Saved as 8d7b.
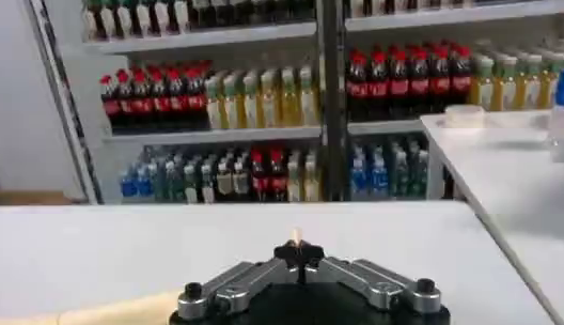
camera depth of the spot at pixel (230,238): 0.52 m.
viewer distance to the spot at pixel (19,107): 2.18 m.
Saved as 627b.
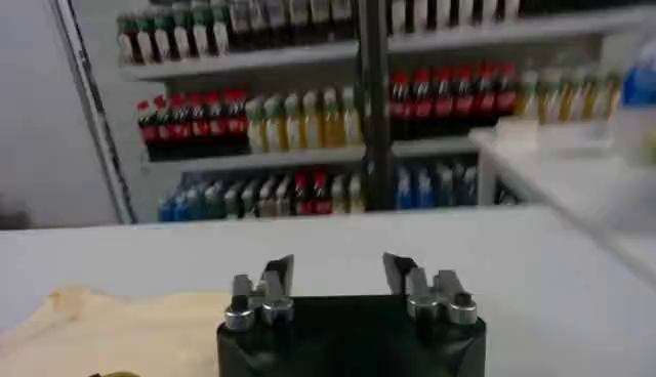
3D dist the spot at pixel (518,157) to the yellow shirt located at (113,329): 0.77 m.
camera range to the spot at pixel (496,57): 1.38 m.
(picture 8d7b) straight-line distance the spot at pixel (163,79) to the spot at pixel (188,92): 0.11 m.
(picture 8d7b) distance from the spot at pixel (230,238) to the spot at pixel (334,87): 0.78 m.
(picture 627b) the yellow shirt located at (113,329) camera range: 0.31 m.
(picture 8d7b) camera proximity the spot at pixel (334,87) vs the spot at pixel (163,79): The spot at pixel (334,87).
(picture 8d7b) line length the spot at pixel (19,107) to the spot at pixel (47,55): 0.41 m.
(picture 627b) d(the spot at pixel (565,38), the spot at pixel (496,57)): 0.28 m.
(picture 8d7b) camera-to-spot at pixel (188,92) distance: 1.37 m.
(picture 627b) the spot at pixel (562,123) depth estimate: 1.16 m.
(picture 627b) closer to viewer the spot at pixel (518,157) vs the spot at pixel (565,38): The spot at pixel (518,157).
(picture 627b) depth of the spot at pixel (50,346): 0.30 m.
